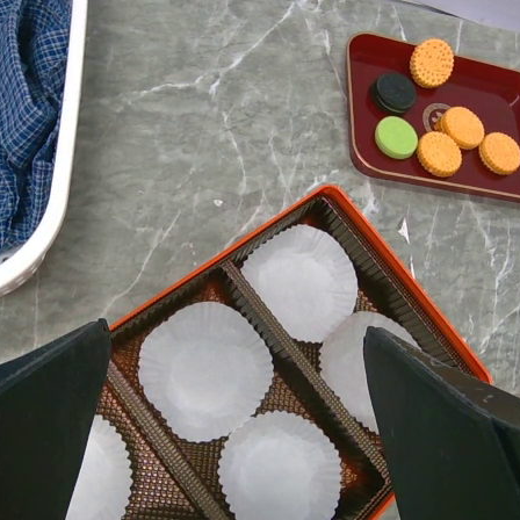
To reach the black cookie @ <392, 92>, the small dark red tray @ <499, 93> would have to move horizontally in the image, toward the left.
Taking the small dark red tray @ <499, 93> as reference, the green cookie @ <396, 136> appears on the left side in the photo.
